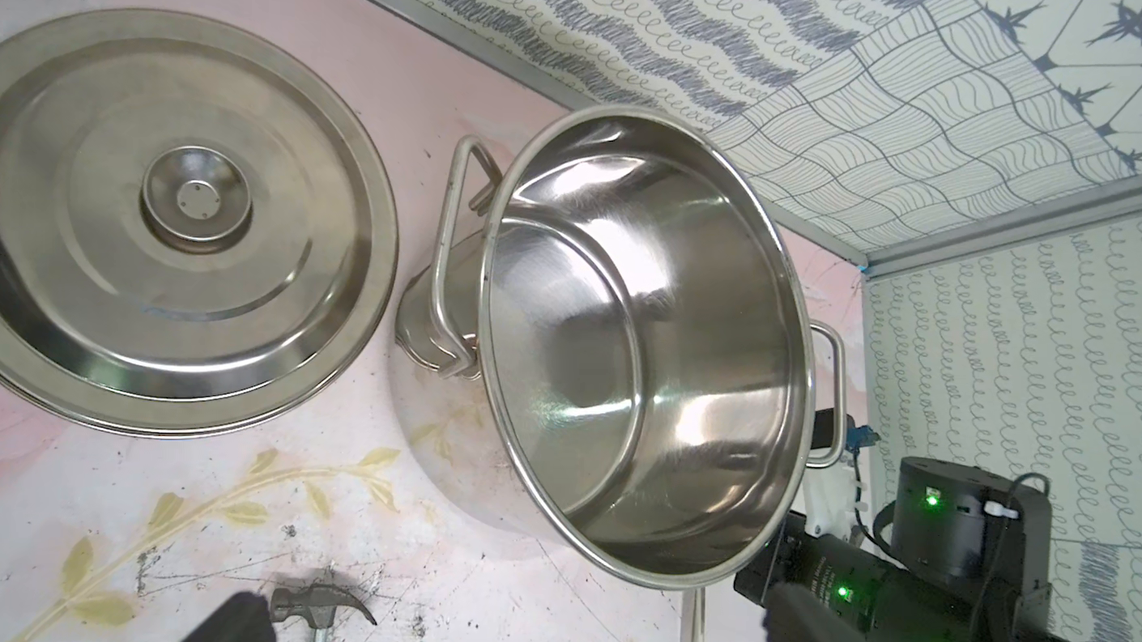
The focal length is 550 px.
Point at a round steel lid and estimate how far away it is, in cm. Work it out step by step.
Pixel: (152, 221)
Edges: (152, 10), (152, 435)
Size in pixels = 435 - 10 = 425 px
Real size: about 26.2 cm
Depth = focal length * real size / size in pixels = 550 * 26.2 / 425 = 33.9 cm
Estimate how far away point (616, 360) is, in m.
0.508
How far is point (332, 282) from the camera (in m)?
0.381
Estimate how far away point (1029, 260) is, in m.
0.664
